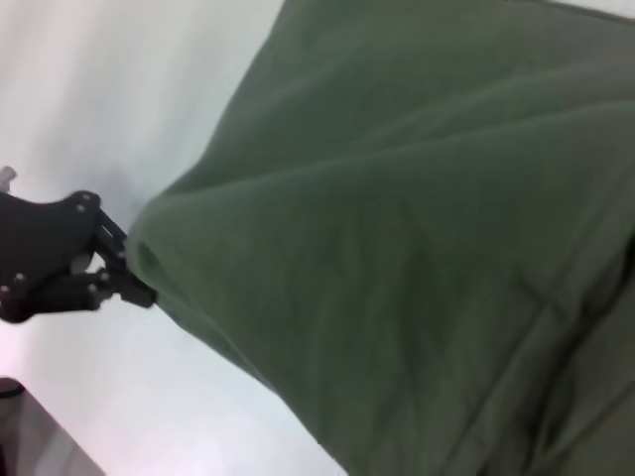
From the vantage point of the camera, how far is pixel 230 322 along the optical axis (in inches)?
11.72

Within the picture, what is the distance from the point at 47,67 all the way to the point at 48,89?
0.020 meters

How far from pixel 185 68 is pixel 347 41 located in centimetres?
12.4

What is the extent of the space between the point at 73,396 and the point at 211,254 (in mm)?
181

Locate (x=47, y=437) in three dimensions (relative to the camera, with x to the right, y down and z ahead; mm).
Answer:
(-343, 246, 752)

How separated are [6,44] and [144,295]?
0.334 metres

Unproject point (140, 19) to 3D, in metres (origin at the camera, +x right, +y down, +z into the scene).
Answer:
(-0.128, -0.155, 0.425)

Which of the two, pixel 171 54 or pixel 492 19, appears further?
pixel 171 54

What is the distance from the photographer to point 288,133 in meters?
0.328

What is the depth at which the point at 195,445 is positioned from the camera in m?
0.343

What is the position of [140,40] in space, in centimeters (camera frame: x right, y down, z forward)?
(-12.7, -13.9, 42.1)

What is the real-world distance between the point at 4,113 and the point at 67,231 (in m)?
0.254

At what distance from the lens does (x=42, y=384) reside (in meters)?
0.428

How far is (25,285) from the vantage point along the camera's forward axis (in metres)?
0.294

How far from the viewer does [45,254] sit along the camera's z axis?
12.09 inches

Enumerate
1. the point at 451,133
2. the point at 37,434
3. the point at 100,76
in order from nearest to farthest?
the point at 451,133 → the point at 100,76 → the point at 37,434

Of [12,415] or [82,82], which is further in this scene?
[12,415]

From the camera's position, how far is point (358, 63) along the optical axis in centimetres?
31.5

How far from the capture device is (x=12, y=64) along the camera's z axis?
0.513 m

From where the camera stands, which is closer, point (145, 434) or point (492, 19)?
point (492, 19)

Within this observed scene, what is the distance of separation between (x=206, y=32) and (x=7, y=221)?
6.59 inches

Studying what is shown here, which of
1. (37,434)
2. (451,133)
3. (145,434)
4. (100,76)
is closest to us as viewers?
(451,133)

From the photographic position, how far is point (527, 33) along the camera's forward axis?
27.5cm
